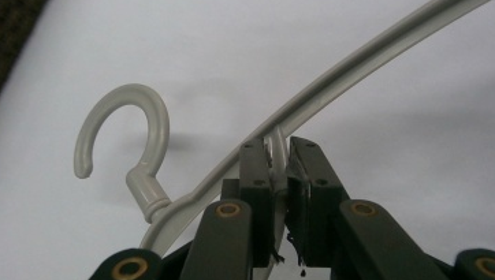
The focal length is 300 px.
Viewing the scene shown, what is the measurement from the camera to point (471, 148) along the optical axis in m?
0.133

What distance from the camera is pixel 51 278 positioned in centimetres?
19.6

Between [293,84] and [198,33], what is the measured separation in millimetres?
89

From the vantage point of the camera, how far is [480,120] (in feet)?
0.444

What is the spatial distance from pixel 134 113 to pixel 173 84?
36 millimetres

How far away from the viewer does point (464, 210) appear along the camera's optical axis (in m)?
0.126

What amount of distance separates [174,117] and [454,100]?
0.162 metres

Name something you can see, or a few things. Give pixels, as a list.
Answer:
- hook (158, 126)
- hanger (345, 78)

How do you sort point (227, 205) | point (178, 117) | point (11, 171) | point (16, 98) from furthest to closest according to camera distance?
1. point (16, 98)
2. point (11, 171)
3. point (178, 117)
4. point (227, 205)

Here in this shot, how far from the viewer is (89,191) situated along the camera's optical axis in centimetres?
20.9

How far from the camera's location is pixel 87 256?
192 mm

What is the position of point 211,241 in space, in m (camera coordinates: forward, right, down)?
(0.060, -0.007, 0.021)

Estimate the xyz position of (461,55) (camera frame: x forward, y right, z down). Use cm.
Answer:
(14.8, 10.8, -4.3)

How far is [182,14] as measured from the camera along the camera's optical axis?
0.235 meters

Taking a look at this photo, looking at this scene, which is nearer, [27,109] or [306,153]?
[306,153]

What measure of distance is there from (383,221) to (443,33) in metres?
0.138

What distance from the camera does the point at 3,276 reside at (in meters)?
0.211

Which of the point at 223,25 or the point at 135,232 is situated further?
the point at 223,25
